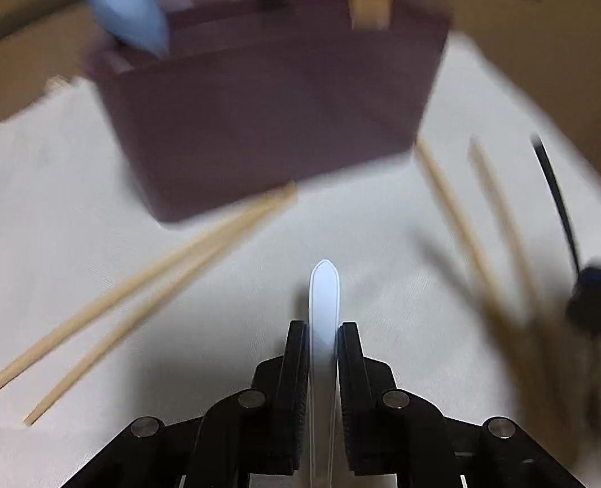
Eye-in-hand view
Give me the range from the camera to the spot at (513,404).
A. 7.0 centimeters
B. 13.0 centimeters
B
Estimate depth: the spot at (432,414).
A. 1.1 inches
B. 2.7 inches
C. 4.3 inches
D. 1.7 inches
B
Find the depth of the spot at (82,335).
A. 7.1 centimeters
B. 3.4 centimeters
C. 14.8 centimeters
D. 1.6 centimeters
C
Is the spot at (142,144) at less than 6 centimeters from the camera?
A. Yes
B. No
B
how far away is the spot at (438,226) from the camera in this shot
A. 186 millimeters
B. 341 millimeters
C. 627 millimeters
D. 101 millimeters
A
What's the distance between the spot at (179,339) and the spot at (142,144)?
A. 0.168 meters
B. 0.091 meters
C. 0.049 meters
B
